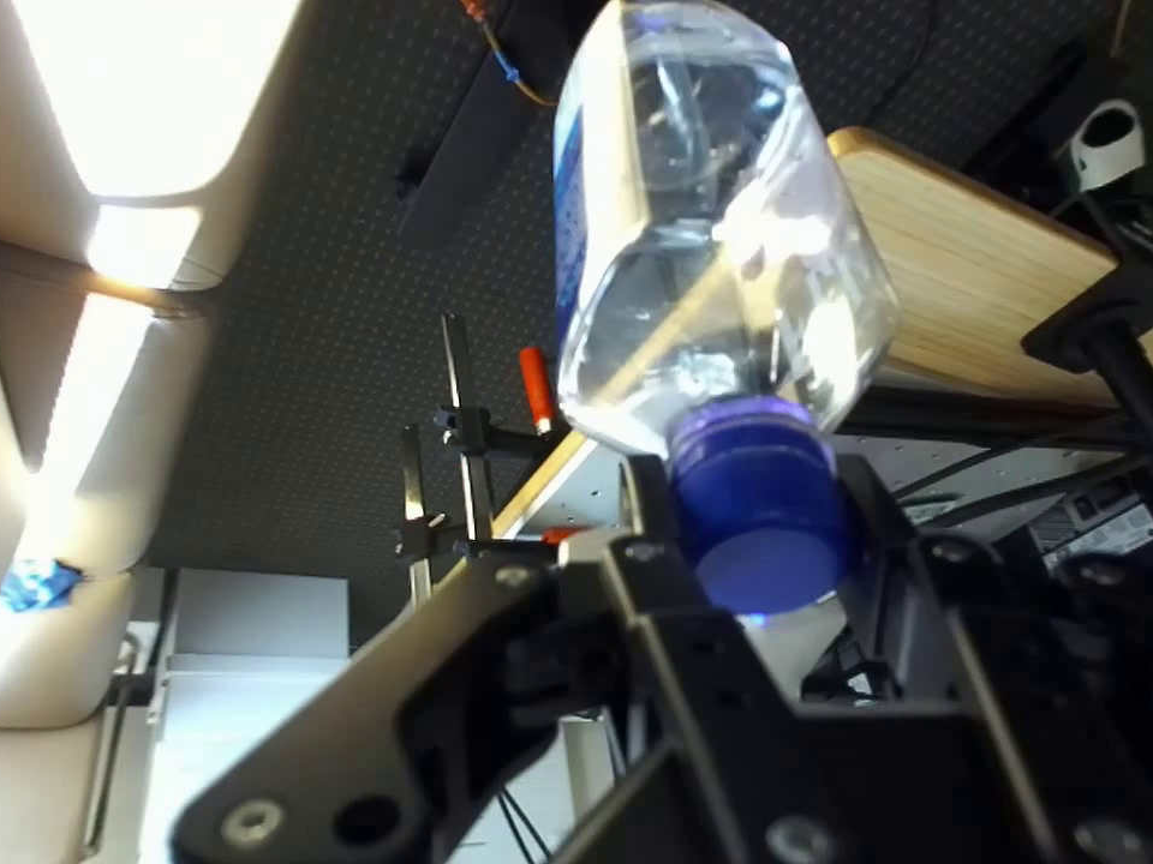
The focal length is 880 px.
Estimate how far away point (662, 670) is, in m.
0.09
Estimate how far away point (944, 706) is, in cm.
9.9
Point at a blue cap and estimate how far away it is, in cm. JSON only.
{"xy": [760, 508], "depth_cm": 15.1}
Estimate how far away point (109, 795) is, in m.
1.91
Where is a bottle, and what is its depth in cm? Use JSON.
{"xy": [723, 289], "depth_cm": 18.1}
